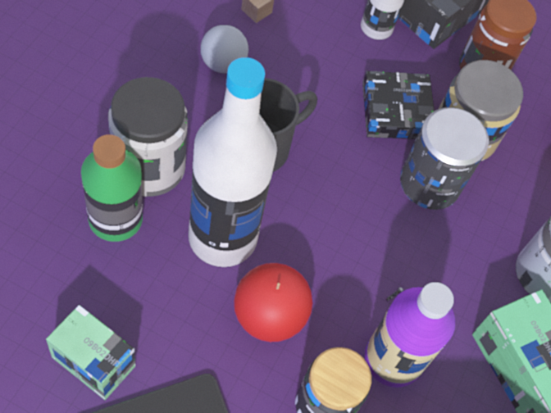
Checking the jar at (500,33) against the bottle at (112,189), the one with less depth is the bottle.
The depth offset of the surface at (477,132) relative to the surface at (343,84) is -146 mm.
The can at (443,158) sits 942 mm from the camera.
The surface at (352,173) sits 1047 mm from the camera.
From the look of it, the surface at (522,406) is 916 mm from the camera.
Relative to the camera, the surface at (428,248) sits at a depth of 1012 mm.
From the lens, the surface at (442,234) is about 1022 mm away.
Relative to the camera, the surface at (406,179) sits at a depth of 1022 mm.
